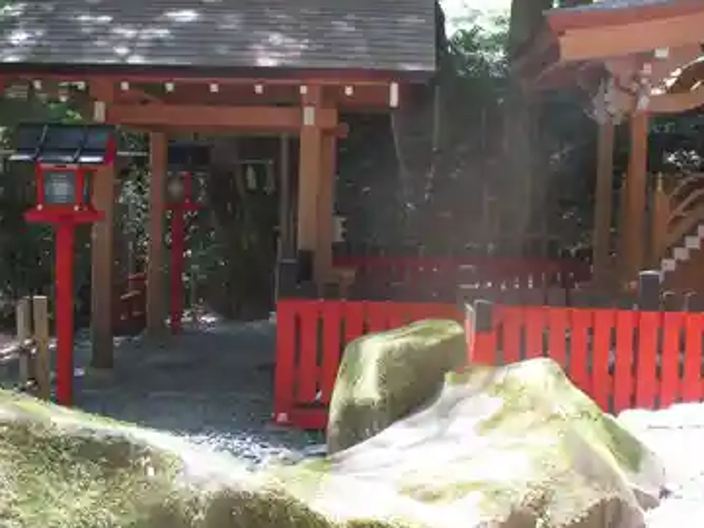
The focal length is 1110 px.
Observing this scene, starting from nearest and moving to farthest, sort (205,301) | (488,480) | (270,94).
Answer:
(488,480), (270,94), (205,301)

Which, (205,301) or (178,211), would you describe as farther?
(205,301)

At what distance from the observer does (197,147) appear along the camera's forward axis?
1595cm

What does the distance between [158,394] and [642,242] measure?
5757mm

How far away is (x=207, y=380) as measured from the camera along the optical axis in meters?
11.8

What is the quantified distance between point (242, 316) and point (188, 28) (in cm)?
668

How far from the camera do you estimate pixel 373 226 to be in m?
20.9

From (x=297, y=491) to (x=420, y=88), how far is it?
576 inches

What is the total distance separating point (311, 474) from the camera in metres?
4.22

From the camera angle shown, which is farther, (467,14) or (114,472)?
(467,14)

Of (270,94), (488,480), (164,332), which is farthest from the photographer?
(164,332)

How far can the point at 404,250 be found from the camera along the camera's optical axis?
55.2 feet

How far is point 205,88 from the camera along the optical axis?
1165 cm

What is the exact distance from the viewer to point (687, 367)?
9.27 m

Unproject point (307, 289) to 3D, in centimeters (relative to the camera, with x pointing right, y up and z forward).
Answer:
(-40, -22, 982)

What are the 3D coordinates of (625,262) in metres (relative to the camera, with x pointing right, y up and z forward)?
(3.29, 0.02, 13.42)

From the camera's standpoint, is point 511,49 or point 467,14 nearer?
point 511,49

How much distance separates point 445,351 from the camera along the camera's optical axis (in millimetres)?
7213

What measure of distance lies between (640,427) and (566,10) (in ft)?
16.1

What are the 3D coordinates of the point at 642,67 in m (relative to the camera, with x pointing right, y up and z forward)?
(3.06, 2.07, 11.72)

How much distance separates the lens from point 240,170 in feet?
55.5

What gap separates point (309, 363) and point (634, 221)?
454 cm

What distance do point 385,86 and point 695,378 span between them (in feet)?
13.3
